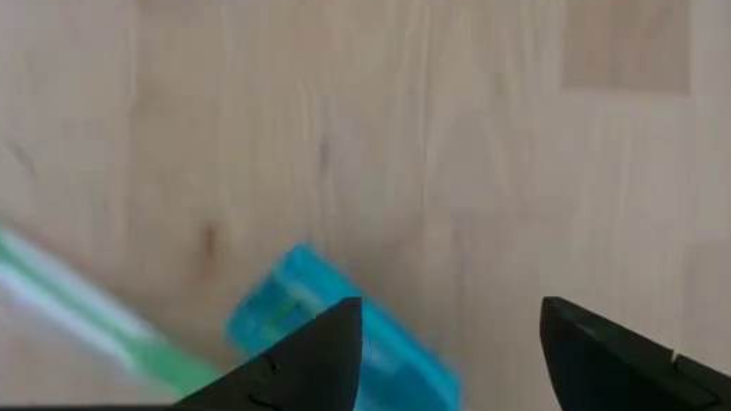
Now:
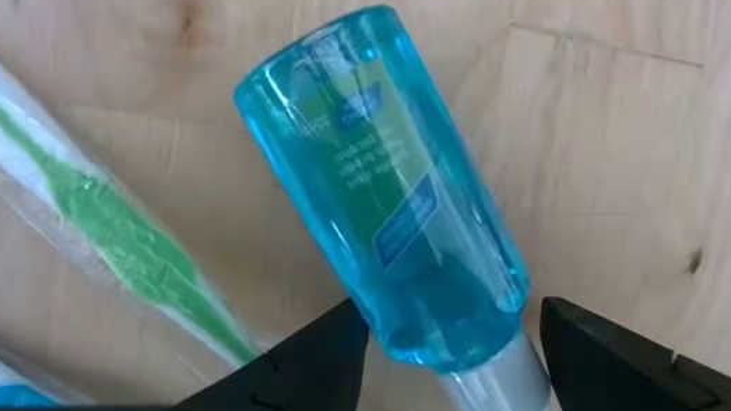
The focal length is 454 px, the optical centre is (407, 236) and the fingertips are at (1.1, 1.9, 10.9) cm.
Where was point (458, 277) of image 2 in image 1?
[411, 391]
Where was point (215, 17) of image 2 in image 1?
[227, 235]
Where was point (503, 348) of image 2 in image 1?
out of view
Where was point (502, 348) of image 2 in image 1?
out of view
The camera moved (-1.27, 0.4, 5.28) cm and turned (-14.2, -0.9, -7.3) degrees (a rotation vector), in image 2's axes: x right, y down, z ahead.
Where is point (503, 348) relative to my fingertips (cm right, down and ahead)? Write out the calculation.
Same point in image 1: out of view, so can't triangulate
Estimated depth ≈ 9.1 cm
Right of the camera = (x − centre x) × depth / focal length = (503 − 407) × 9.1 / 454 = 1.9 cm
Down from the camera = (y − centre y) × depth / focal length = (348 − 236) × 9.1 / 454 = 2.2 cm
Offset = (right, down, depth) − fingertips = (1.9, 2.2, 9.1) − (1.1, 1.9, 10.9) = (0.8, 0.3, -1.8) cm
If I closed now, would that point be between the fingertips? yes
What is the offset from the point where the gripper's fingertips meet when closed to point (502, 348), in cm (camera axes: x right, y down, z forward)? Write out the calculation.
Same point in image 1: out of view, so can't triangulate
Estimated depth ≈ 9.0 cm
Right of the camera = (x − centre x) × depth / focal length = (502 − 407) × 9.0 / 454 = 1.9 cm
Down from the camera = (y − centre y) × depth / focal length = (348 − 236) × 9.0 / 454 = 2.2 cm
Offset = (right, down, depth) − fingertips = (1.9, 2.2, 9.0) − (1.1, 1.9, 10.9) = (0.8, 0.3, -1.9) cm
If I closed now, would that point be between the fingertips? yes
